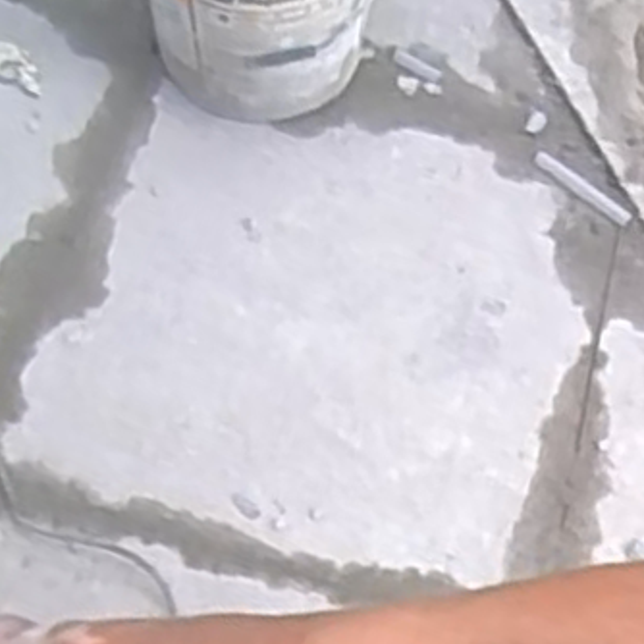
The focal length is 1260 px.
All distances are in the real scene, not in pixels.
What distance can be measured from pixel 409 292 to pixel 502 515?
264 millimetres

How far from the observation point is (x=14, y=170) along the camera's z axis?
1401 mm

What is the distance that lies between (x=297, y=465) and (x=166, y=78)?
0.492 m

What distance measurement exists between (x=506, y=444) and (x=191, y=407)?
0.325m

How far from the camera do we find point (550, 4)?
1.555m

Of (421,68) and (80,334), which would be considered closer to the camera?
(80,334)

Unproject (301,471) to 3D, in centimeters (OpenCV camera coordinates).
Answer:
(-2.0, 14.8, 127.9)

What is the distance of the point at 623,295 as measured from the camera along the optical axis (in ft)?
4.609

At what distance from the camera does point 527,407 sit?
4.389 feet

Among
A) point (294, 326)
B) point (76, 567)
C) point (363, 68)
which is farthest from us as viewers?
point (363, 68)

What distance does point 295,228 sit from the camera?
55.92 inches

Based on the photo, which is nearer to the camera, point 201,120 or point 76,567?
point 76,567

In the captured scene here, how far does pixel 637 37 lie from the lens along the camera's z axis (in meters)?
1.526

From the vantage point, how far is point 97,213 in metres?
1.394

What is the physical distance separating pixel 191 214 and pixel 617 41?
573mm

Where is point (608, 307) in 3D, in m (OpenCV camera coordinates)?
(0.318, -0.016, 1.393)

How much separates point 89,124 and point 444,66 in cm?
43.3

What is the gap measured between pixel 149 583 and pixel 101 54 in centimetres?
62.7

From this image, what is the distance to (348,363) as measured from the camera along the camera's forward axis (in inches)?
52.46

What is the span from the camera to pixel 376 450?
1.299 m

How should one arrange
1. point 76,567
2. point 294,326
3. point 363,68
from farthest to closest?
point 363,68
point 294,326
point 76,567

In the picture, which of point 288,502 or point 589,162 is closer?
point 288,502

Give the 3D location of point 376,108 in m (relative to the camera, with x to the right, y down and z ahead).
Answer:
(0.065, -0.254, 1.487)
